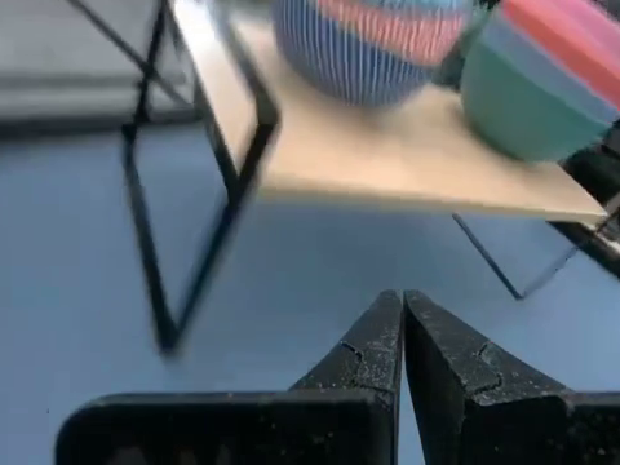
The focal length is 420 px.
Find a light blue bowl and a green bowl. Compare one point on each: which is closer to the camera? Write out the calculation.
Light blue bowl: pixel (504, 38), depth ≈ 32.3 cm
Green bowl: pixel (527, 123), depth ≈ 35.6 cm
Comparison: 32.3 < 35.6
Closer: light blue bowl
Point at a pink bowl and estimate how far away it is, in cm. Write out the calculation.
Position in the image: (541, 20)
Opposite edges: (561, 62), (587, 31)
Apparent size = sqrt((587 - 561)^2 + (62 - 31)^2) = 40 px
Real size ≈ 3.2 cm
Depth = focal length * real size / apparent size = 420 * 3.2 / 40 = 33.6 cm
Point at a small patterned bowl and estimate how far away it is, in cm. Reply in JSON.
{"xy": [366, 49], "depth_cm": 23.9}
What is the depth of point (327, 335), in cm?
36.7
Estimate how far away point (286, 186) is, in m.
0.213
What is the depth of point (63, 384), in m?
0.256
